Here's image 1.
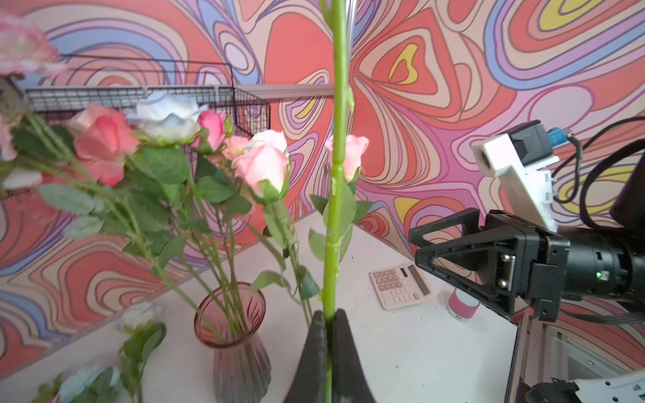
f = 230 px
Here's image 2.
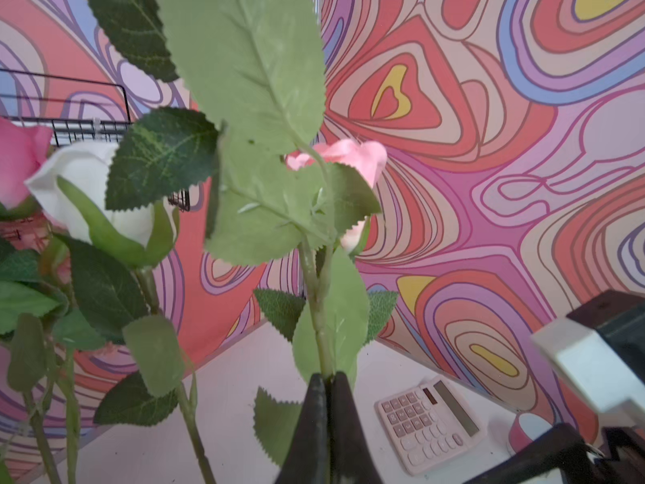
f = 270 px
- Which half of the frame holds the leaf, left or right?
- left
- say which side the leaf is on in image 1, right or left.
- left
